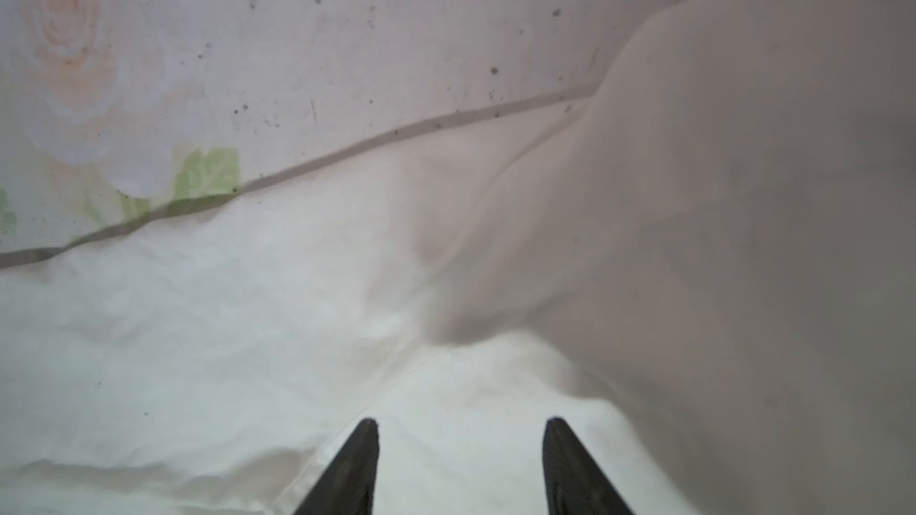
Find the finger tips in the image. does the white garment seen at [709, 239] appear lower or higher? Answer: higher
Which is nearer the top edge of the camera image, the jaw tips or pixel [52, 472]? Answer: the jaw tips
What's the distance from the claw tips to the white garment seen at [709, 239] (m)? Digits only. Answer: 0.092
